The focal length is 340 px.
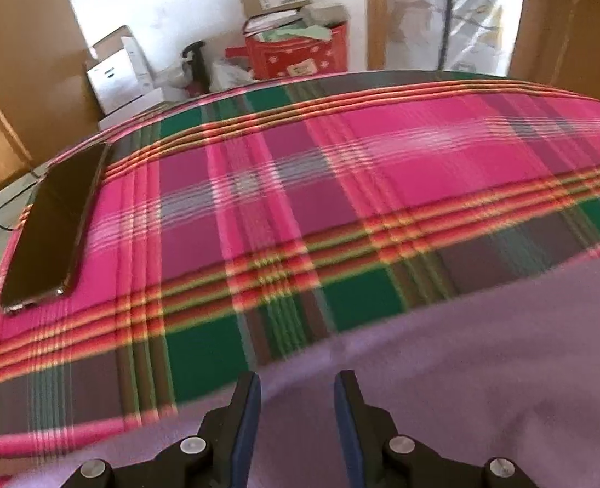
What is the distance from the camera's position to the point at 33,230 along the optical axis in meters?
0.20

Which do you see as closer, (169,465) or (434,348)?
(169,465)

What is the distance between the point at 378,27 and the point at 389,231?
3.737 feet

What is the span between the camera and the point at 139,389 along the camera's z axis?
0.444 feet

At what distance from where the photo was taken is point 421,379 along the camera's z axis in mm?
125

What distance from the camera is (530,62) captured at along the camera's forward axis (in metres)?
1.13

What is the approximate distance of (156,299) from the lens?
165 millimetres

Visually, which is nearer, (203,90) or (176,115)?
(176,115)

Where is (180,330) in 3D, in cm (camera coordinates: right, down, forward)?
(-5.9, 4.1, 15.2)

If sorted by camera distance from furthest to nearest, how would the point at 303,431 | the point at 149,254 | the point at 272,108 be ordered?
the point at 272,108
the point at 149,254
the point at 303,431

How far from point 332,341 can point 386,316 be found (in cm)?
2.8

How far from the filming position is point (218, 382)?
0.444 ft

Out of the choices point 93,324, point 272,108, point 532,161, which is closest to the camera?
point 93,324

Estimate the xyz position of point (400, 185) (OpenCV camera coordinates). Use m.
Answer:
(0.062, -0.037, 0.199)

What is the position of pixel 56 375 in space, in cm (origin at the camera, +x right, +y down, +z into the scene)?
(-13.7, 6.7, 14.0)

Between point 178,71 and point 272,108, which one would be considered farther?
point 178,71

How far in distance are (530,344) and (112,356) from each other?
0.686ft

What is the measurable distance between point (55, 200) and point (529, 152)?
0.39 meters

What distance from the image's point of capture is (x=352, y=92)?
27.3cm

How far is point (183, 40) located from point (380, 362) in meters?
1.19

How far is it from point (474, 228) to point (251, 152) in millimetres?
154

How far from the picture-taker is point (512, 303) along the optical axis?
0.14 metres

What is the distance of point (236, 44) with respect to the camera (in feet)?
3.25
